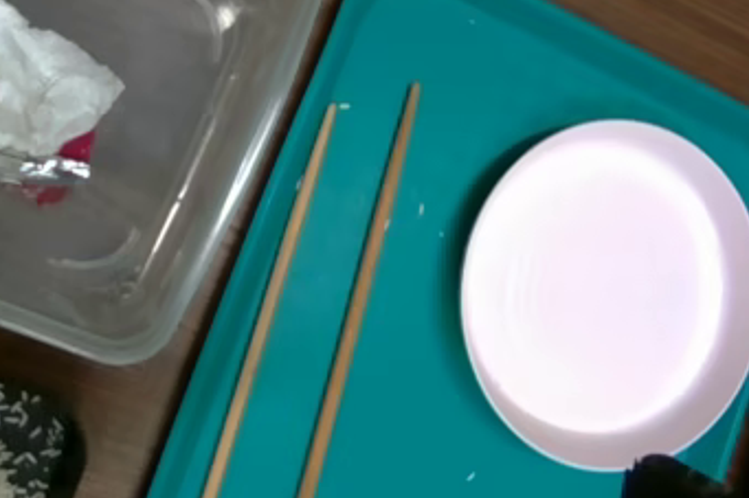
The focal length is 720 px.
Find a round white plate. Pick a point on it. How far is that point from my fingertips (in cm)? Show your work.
Where the fingertips would meet: pixel (279, 482), depth: about 9.5 cm
Round white plate: pixel (613, 295), depth: about 39.5 cm
Forward = object depth - fingertip depth = 39.5 - 9.5 = 30.0 cm
Right of the fingertips: about 18.3 cm
Down from the fingertips: about 0.2 cm
Distance = sqrt(forward^2 + right^2 + down^2) = sqrt(30.0^2 + 18.3^2 + 0.2^2) = 35.1 cm
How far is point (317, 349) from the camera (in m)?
0.359
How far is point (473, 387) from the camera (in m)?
0.378
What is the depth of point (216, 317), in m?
0.342
